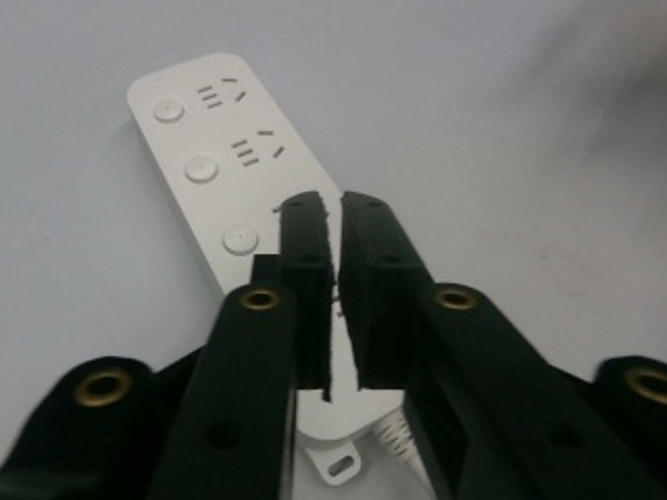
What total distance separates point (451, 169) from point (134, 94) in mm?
175

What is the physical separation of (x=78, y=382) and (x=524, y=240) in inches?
8.90

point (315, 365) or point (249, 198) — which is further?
point (249, 198)

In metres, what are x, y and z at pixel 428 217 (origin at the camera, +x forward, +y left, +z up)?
(0.242, -0.049, 0.017)

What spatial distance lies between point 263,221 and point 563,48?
258 mm

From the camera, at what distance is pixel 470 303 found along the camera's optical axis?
77 millimetres

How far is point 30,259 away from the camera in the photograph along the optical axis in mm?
209

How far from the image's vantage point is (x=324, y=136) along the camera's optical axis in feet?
0.865

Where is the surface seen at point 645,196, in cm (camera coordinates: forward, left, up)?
(26.2, -17.1, 2.9)

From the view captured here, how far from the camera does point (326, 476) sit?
17.0 cm

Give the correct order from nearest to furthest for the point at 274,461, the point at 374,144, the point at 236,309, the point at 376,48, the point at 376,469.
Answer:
the point at 274,461
the point at 236,309
the point at 376,469
the point at 374,144
the point at 376,48

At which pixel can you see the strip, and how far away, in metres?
[211,157], 0.210 metres

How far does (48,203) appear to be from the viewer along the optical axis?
8.86 inches

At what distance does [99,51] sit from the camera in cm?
28.4

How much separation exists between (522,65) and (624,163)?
0.091m

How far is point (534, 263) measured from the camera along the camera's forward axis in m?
0.234

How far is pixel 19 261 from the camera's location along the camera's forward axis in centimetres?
20.8

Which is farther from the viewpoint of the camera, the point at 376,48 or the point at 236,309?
the point at 376,48
